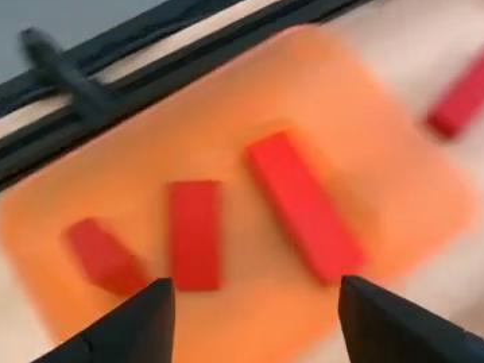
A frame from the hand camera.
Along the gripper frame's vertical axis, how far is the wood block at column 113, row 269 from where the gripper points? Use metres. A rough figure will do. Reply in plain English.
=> The gripper's vertical error to the wood block at column 113, row 269, expressed in its own frame, is 0.02 metres down.
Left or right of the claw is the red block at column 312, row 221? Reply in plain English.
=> Relative to the end effector, the red block at column 312, row 221 falls on the right.
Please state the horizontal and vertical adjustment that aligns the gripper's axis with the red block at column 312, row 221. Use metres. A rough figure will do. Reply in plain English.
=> To line the gripper up with the red block at column 312, row 221 in its own frame, it should move 0.04 metres right and 0.03 metres down.
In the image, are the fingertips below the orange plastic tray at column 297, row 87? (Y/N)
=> Y.
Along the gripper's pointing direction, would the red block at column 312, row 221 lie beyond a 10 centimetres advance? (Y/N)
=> Y
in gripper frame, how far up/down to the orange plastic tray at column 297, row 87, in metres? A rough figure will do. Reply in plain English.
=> The TCP, moving up or down in gripper coordinates to center on the orange plastic tray at column 297, row 87, needs to go 0.04 metres up.
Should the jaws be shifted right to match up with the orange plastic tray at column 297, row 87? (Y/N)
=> Y
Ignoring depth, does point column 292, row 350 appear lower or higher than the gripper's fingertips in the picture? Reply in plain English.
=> In the picture, point column 292, row 350 appears lower than the gripper's fingertips.
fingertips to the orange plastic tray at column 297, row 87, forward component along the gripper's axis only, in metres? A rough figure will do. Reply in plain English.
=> Along the gripper's pointing direction, the orange plastic tray at column 297, row 87 lies ahead of the fingertips by 0.17 metres.
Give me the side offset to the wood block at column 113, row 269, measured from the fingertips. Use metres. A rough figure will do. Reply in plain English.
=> Compared with the fingertips, the wood block at column 113, row 269 sits off to the side by 0.05 metres left.
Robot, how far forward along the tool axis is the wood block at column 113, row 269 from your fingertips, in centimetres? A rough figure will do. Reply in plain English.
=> Only counting the approach direction, the wood block at column 113, row 269 is forward of the fingertip plane by 6 centimetres.
